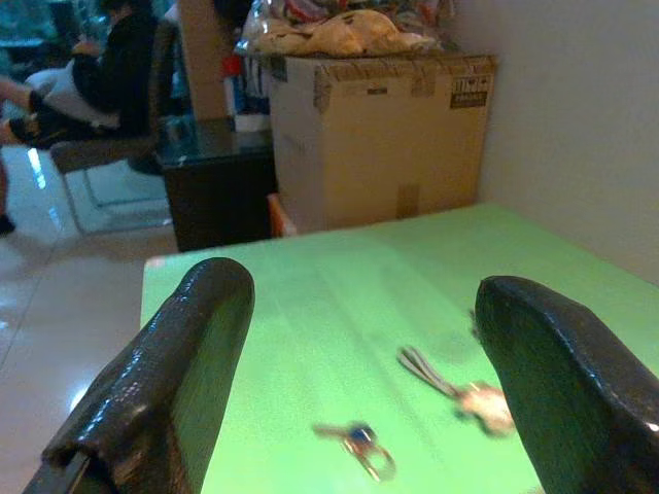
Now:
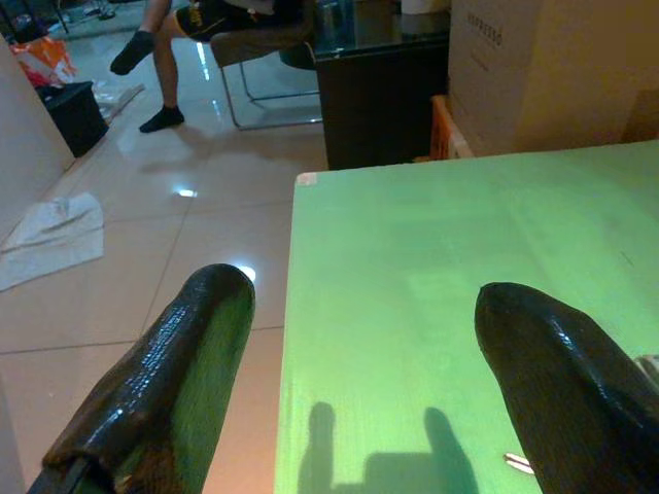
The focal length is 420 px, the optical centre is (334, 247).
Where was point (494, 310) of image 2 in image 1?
on the gripper
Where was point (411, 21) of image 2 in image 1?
[245, 137]
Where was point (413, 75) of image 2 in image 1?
[249, 179]
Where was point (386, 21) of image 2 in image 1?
[223, 136]
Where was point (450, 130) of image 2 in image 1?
[283, 220]
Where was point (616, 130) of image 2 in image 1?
[392, 212]
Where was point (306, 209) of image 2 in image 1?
[156, 286]
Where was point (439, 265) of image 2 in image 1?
[267, 313]
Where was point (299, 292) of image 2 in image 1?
hidden
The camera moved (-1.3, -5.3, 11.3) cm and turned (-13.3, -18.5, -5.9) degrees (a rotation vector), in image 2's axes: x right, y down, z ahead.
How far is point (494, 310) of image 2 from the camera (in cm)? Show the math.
In image 1: it moves with the camera, so can't triangulate
Depth: about 9.4 cm
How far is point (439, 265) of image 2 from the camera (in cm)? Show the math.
In image 1: (267, 313)
Lens distortion: small
Corrected for the turn = (267, 313) rotated by (13.3, 18.5, 5.9) degrees = (403, 214)
Disparity in y = 214 - 265 = -51 px
Pixels from centre = 214 - 247 = -33 px
Depth = (focal length * move down - pixels from centre * move ahead) / disparity = (420 * (-5.3) - (-33) * 11.3) / (-51) = (-2226 - (-372.9)) / (-51) = -1853.1 / (-51) = 36.3 cm
